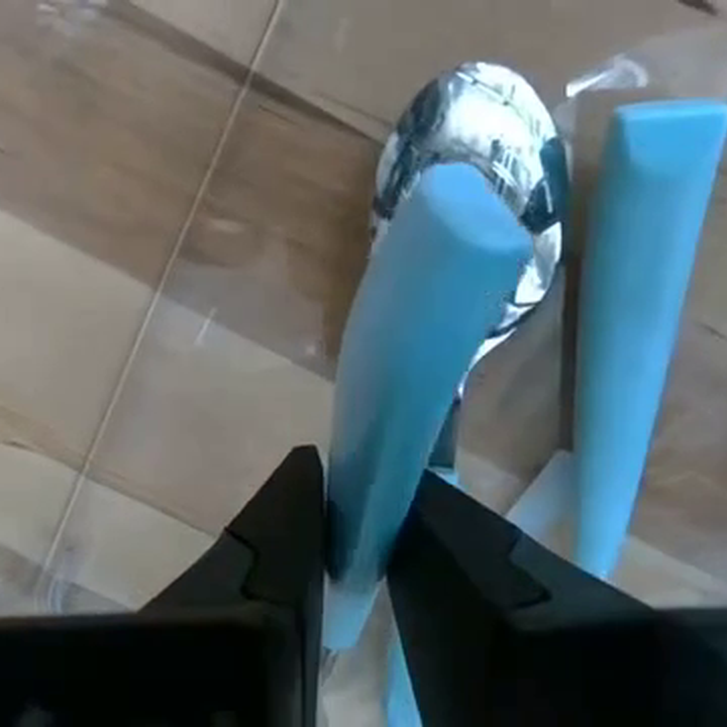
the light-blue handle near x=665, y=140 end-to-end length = 0.072 meters
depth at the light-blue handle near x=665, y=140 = 0.094 meters
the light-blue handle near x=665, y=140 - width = 0.016 meters
